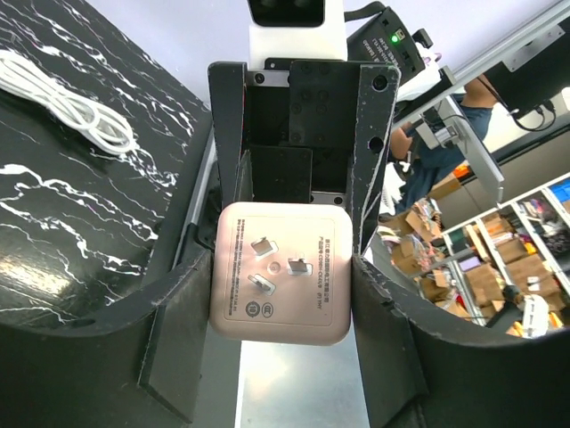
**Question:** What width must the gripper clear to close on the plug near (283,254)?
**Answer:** Roughly 5.5 cm

